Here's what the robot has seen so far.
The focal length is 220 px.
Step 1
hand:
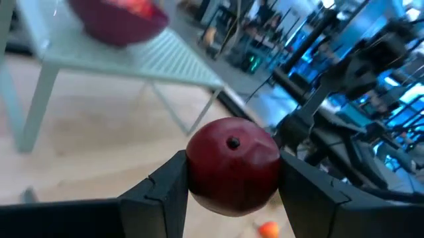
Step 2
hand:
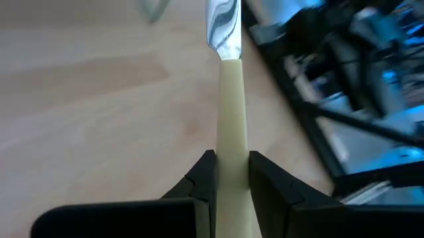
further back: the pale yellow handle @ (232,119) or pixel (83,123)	pixel (83,123)
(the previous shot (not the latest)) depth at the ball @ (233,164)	9 centimeters
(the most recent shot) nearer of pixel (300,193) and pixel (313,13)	pixel (300,193)
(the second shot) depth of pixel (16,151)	19 centimeters
